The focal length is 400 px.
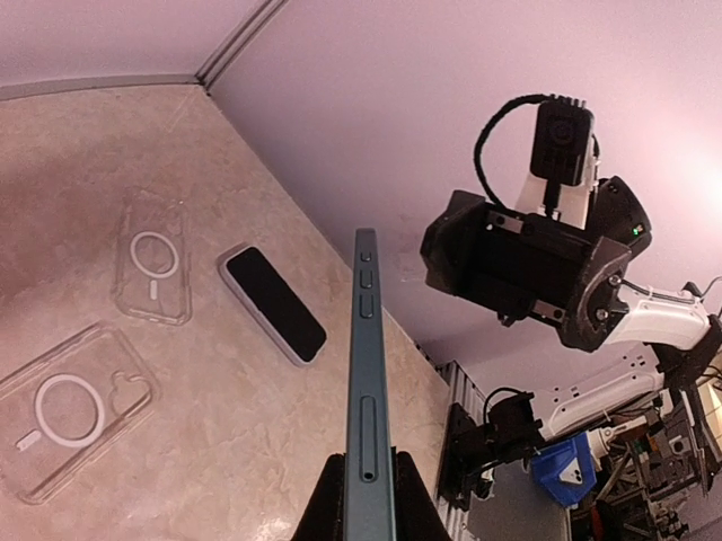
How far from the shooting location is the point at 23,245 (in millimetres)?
247

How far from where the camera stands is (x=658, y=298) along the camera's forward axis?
13.11 inches

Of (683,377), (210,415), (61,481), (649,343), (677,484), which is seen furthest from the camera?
(677,484)

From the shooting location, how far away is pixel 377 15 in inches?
22.10

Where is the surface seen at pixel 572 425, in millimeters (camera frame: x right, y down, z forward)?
(314, 230, 508)

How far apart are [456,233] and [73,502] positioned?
312mm

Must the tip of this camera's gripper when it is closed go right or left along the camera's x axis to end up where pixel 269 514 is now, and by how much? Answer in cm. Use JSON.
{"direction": "left", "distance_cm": 8.3}

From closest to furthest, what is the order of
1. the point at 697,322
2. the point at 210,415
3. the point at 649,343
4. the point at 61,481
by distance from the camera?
the point at 61,481 → the point at 210,415 → the point at 697,322 → the point at 649,343

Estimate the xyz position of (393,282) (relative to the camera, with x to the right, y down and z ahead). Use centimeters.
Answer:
(5.7, 2.1, 74.0)

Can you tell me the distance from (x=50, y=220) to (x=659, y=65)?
83.3cm

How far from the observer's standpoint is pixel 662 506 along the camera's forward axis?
2.12m

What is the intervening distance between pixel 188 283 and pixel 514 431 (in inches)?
18.61

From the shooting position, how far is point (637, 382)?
17.70 inches

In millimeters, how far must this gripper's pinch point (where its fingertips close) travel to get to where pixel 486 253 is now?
188

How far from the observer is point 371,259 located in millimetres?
125

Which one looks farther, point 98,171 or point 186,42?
point 186,42

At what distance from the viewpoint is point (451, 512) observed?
489 mm

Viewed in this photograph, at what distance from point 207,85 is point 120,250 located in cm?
47.6

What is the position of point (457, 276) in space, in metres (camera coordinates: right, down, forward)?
(0.061, 0.004, 0.252)

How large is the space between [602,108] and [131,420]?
72.4 centimetres

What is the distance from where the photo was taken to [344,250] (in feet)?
2.42

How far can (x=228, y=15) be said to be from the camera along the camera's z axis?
0.54 m

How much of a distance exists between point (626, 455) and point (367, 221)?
12.757ft

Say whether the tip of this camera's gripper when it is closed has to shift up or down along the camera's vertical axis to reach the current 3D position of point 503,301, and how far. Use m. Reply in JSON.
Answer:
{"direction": "up", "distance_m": 0.031}

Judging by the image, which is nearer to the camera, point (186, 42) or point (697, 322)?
point (697, 322)

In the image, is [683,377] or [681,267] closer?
[683,377]

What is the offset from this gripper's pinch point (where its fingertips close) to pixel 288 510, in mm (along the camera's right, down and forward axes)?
(-69, 168, 222)
